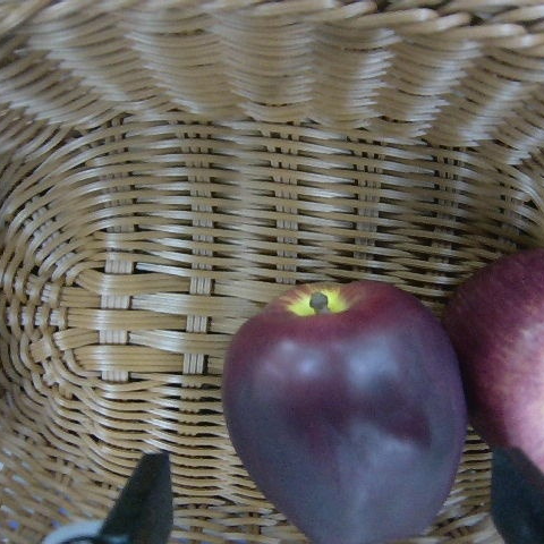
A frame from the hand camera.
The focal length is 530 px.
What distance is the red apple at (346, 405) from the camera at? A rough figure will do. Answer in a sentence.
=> Its depth is about 15 cm.
